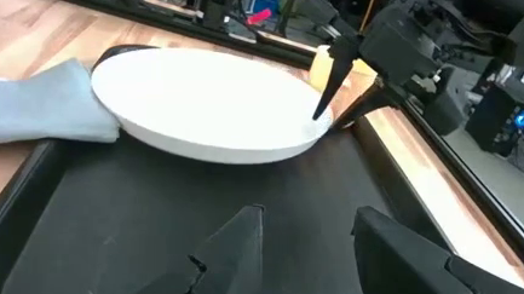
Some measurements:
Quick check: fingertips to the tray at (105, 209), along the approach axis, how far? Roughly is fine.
16 cm

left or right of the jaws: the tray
Left

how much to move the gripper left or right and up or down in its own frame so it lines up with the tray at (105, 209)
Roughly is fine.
14 cm left; 8 cm down

